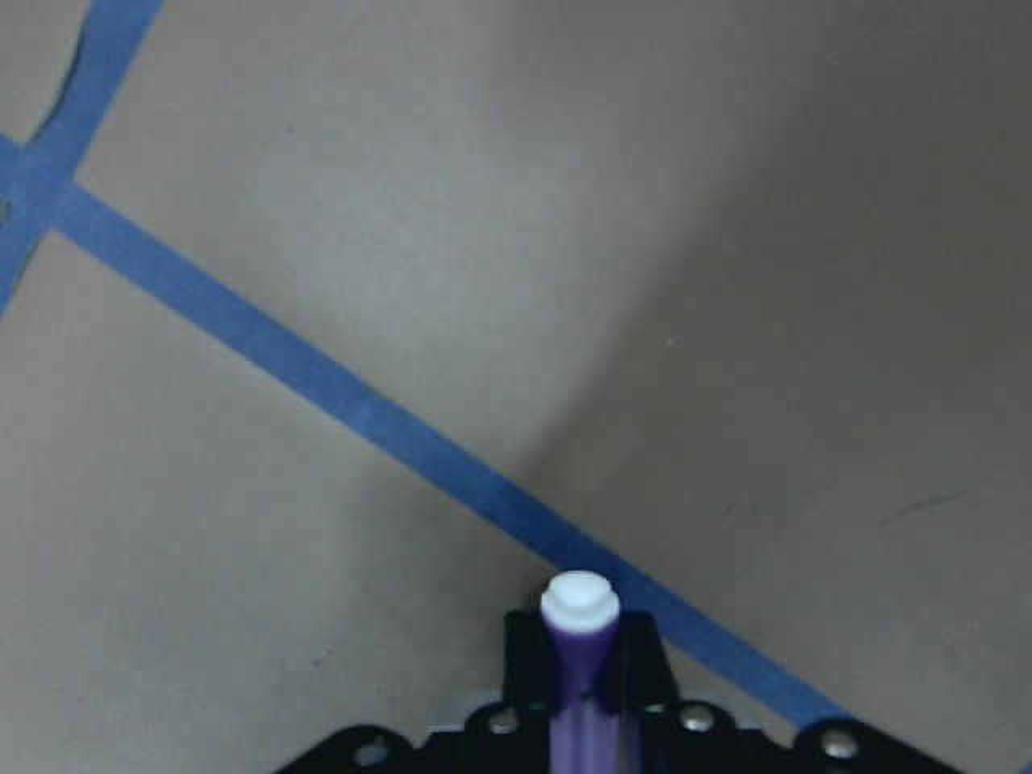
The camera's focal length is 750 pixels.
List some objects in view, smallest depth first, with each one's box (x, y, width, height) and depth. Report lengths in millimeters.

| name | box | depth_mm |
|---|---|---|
| blue tape | [0, 0, 160, 316] | 135 |
| blue tape | [55, 187, 790, 539] | 137 |

